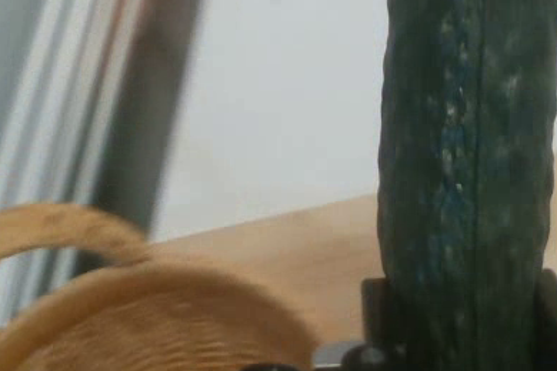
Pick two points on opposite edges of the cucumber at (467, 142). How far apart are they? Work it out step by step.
Actual size ~ 3.1 cm
Endpoints: (382, 136), (550, 149)
Apparent size = sqrt((550 - 382)**2 + (149 - 136)**2) = 169 px
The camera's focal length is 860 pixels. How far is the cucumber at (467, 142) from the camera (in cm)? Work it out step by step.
Depth = focal length * actual size / apparent size = 860 * 3.1 / 169 = 15.8 cm
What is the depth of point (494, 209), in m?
0.157
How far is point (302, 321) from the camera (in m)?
0.352
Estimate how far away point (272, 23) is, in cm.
50.4
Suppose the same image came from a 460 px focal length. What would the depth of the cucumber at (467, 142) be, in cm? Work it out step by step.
Depth = focal length * actual size / apparent size = 460 * 3.1 / 169 = 8.4 cm
